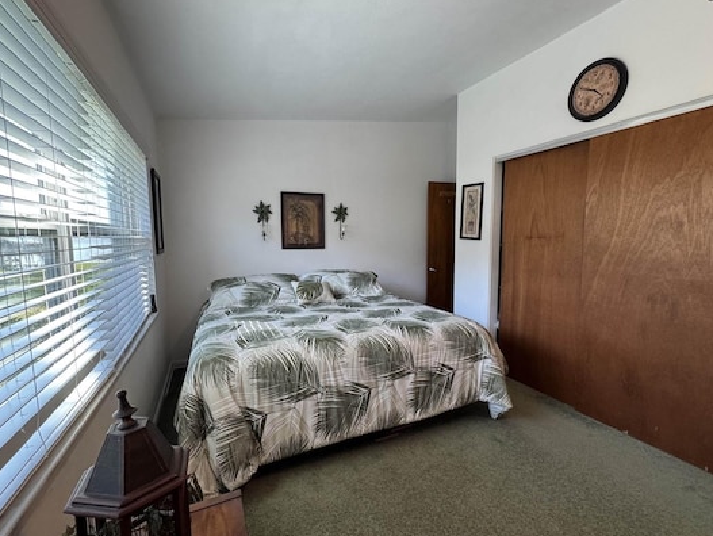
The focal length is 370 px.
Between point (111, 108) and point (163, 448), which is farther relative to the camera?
point (111, 108)

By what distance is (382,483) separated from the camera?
6.24 feet

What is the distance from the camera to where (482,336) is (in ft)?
8.21

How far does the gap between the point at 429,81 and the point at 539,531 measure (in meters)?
3.19

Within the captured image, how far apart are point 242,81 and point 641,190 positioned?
9.67 feet

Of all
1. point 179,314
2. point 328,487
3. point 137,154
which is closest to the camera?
point 328,487

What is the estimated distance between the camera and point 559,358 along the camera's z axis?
2784mm

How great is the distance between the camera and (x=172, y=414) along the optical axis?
9.11 feet

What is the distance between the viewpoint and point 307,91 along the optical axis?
3.27 meters

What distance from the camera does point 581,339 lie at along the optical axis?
259 centimetres

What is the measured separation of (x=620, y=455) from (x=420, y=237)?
290 cm

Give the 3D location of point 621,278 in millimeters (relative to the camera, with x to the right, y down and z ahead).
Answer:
(1671, 65, 2296)

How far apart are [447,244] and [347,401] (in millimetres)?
2803

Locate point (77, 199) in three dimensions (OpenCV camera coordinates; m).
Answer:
(-1.07, -0.26, 1.42)

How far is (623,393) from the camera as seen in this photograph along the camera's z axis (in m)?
2.33

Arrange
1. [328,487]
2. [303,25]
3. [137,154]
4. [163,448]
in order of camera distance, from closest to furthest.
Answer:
[163,448], [328,487], [303,25], [137,154]

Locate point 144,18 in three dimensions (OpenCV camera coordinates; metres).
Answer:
(-1.22, -1.43, 2.14)

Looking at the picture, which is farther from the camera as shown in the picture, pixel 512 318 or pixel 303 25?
pixel 512 318

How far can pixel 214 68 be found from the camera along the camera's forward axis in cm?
278

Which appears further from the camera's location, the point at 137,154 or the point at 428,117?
the point at 428,117

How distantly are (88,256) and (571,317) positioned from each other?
2967 millimetres

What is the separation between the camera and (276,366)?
196 cm

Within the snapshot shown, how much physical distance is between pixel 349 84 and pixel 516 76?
4.40 feet
